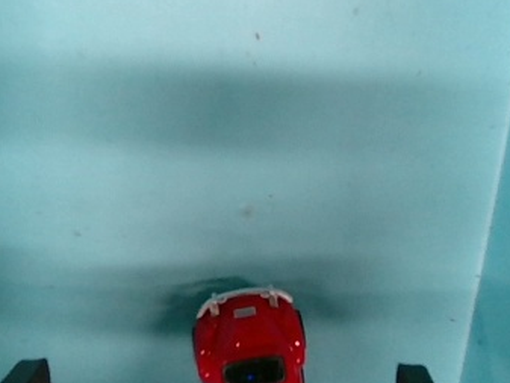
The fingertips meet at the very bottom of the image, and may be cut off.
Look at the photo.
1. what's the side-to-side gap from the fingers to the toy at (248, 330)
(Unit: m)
right: 0.004 metres
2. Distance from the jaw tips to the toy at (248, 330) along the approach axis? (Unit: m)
around 0.064 metres
